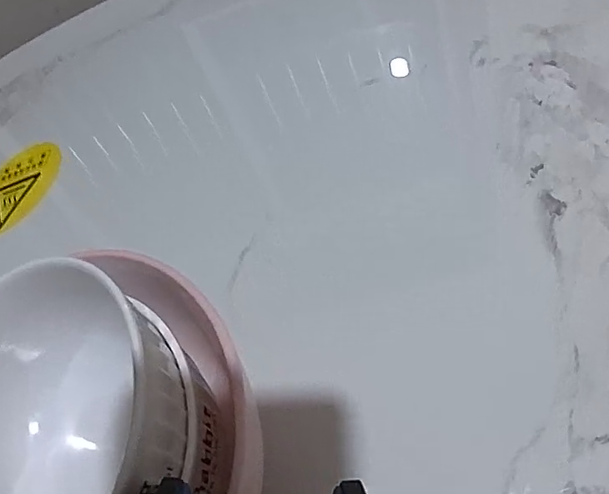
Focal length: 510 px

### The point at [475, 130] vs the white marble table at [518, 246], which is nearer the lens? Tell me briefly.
The white marble table at [518, 246].

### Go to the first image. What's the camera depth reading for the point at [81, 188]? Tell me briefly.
345mm from the camera.

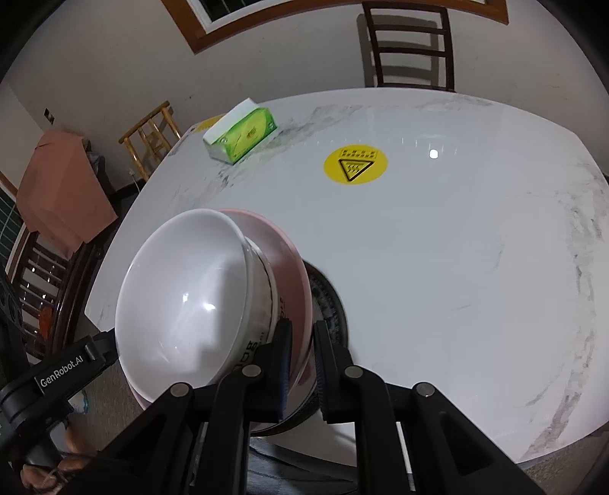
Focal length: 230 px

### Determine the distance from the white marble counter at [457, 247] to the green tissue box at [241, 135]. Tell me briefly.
About 407mm apart.

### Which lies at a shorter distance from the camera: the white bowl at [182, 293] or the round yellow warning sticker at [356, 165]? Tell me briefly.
The white bowl, I think.

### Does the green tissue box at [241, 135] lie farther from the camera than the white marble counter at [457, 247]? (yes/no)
Yes

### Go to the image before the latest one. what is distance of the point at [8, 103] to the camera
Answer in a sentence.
It's 487mm away.

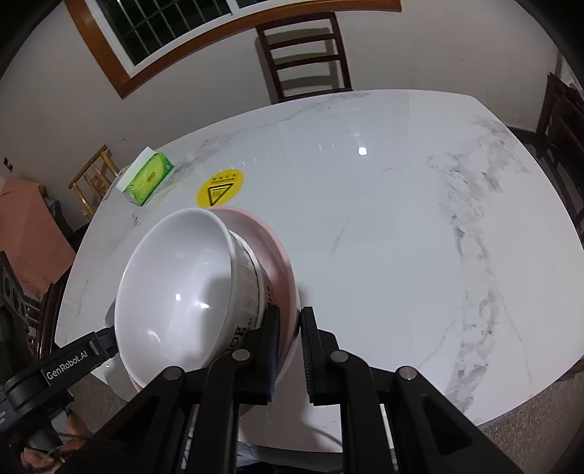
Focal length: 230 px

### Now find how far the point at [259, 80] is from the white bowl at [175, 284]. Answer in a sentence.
They're about 1140mm apart.

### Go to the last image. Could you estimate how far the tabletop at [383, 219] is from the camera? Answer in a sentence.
The depth is 262mm.

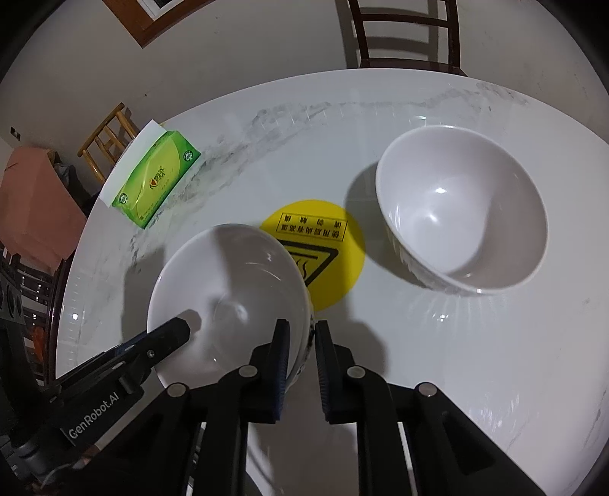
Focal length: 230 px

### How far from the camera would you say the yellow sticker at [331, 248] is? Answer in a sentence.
Its depth is about 179mm.

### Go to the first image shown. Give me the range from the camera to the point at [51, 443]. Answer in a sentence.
The camera is 162mm from the point at [51, 443].

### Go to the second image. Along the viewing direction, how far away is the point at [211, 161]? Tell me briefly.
Around 464mm.

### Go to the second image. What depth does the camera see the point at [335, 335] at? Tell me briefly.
199mm, roughly.

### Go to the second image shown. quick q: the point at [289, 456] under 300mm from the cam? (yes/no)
Yes

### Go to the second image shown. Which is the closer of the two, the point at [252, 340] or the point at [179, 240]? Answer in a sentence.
The closer one is the point at [252, 340].

